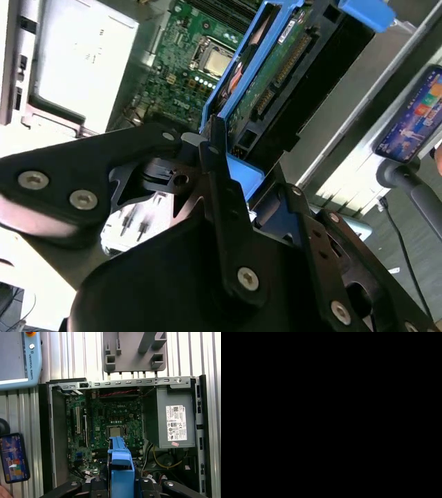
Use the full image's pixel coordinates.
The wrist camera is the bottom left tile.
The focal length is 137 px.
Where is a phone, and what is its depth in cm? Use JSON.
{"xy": [13, 457], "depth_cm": 45.7}
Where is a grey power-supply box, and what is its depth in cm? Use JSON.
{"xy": [172, 419], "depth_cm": 30.1}
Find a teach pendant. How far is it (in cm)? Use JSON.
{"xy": [17, 356], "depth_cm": 44.1}
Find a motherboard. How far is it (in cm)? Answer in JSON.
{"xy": [110, 421], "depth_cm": 44.2}
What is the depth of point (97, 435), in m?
0.445
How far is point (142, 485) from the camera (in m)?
0.104
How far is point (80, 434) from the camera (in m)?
0.446
